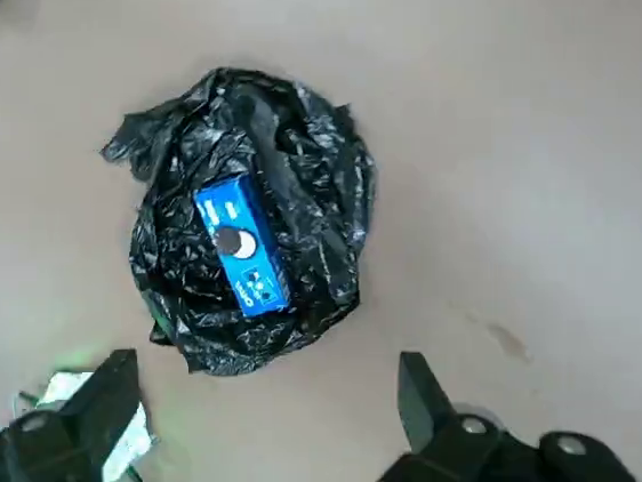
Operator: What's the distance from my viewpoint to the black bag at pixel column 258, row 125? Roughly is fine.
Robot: about 49 centimeters
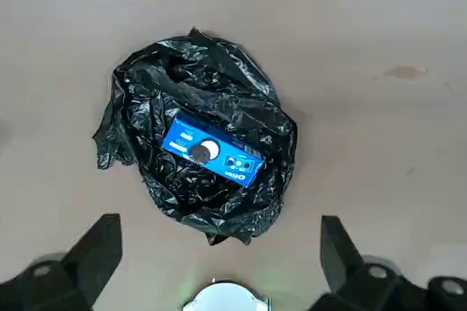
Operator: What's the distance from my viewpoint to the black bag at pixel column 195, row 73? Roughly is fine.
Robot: about 53 centimeters
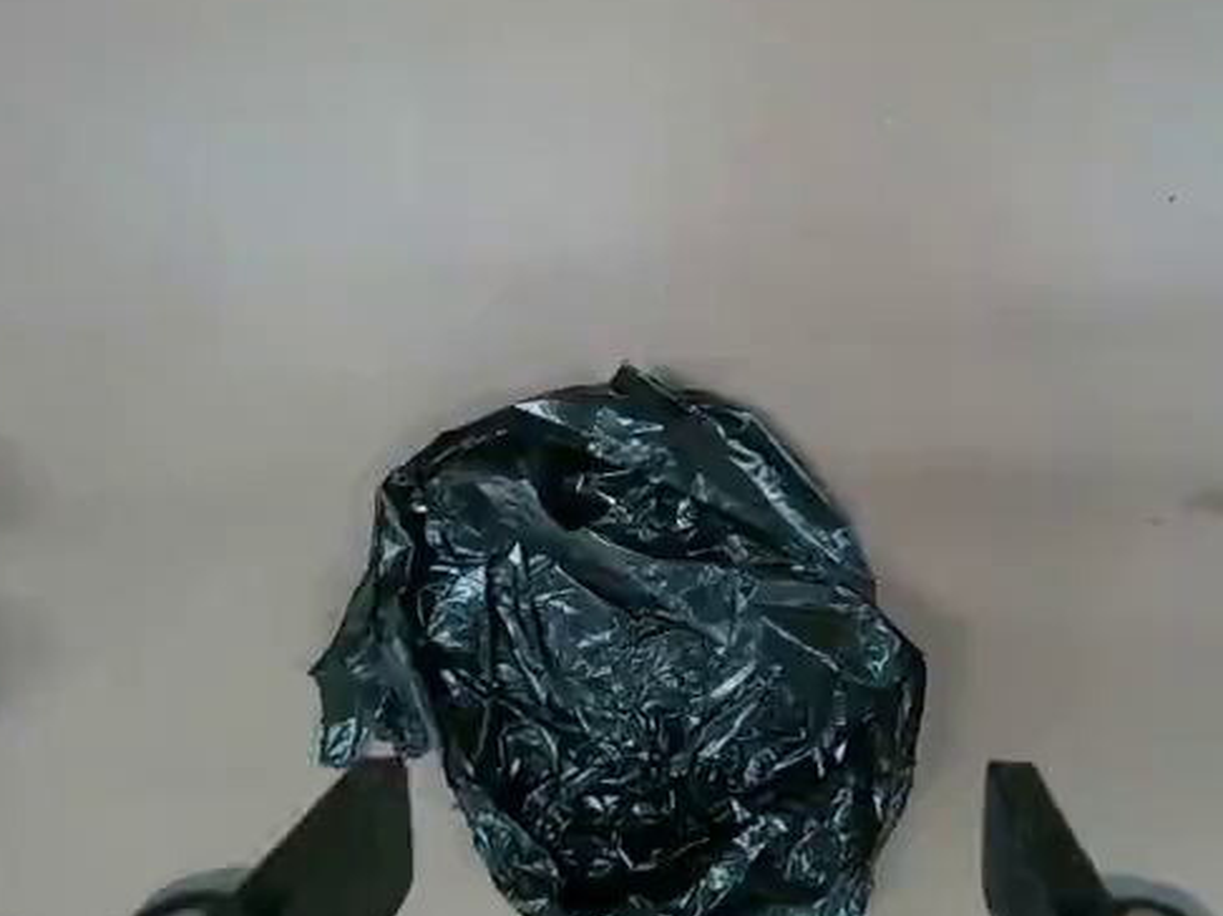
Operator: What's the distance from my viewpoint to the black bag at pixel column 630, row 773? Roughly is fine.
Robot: about 63 centimeters
